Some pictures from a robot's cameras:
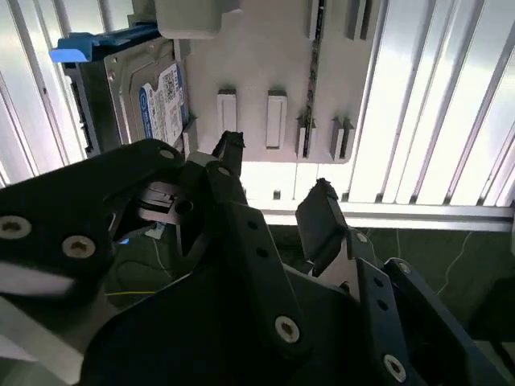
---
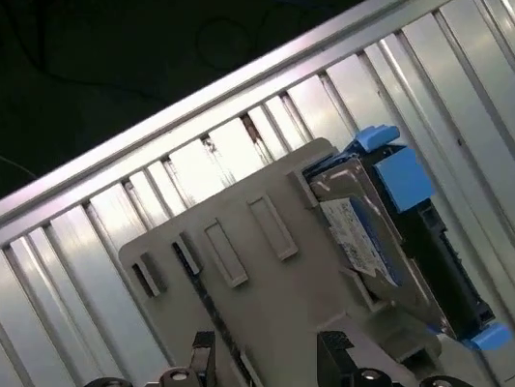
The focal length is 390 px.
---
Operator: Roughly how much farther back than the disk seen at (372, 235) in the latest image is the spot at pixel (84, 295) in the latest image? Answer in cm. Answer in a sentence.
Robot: How much farther the spot at pixel (84, 295) in the latest image is than the disk seen at (372, 235) in the latest image from the camera: 10.8 cm.
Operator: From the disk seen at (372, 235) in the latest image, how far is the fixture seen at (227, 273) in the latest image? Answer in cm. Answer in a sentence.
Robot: The disk seen at (372, 235) in the latest image and the fixture seen at (227, 273) in the latest image are 13.9 cm apart.
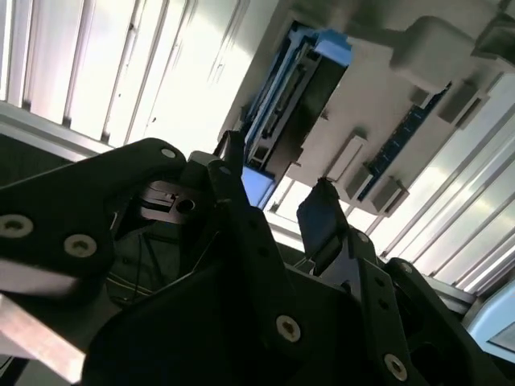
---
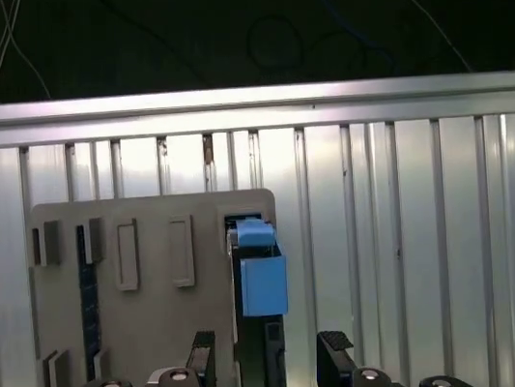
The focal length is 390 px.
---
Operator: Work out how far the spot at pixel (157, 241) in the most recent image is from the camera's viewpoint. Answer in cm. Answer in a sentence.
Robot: The spot at pixel (157, 241) in the most recent image sits 31.9 cm from the camera.
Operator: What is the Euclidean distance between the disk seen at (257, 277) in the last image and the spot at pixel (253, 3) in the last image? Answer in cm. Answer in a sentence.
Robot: The real-world distance between the disk seen at (257, 277) in the last image and the spot at pixel (253, 3) in the last image is approximately 116.4 cm.
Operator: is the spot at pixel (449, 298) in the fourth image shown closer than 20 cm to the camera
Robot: No.
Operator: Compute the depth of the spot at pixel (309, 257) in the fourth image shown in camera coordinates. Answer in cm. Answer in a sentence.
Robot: The range from the camera to the spot at pixel (309, 257) in the fourth image shown is 33.6 cm.
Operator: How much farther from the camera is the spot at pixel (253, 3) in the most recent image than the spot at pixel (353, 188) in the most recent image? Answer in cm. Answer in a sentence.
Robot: Taking the spot at pixel (353, 188) in the most recent image as the reference, the spot at pixel (253, 3) in the most recent image is farther away by 82.3 cm.
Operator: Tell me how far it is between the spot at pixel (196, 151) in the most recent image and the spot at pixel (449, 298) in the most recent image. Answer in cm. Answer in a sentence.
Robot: distance from the spot at pixel (196, 151) in the most recent image to the spot at pixel (449, 298) in the most recent image is roughly 25.7 cm
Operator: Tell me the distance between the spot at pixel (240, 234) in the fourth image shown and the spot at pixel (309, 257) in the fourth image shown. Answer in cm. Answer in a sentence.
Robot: The distance of the spot at pixel (240, 234) in the fourth image shown from the spot at pixel (309, 257) in the fourth image shown is about 17.9 cm.
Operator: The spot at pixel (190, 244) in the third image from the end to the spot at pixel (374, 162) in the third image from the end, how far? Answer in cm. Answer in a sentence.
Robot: Measured point to point, the spot at pixel (190, 244) in the third image from the end and the spot at pixel (374, 162) in the third image from the end are 18.6 cm apart.
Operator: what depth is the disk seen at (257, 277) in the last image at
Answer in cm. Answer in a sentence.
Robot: The disk seen at (257, 277) in the last image lies at roughly 17.3 cm from the camera.
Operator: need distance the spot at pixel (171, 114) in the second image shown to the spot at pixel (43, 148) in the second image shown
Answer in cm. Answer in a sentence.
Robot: The distance separating the spot at pixel (171, 114) in the second image shown and the spot at pixel (43, 148) in the second image shown is roughly 100.0 cm.
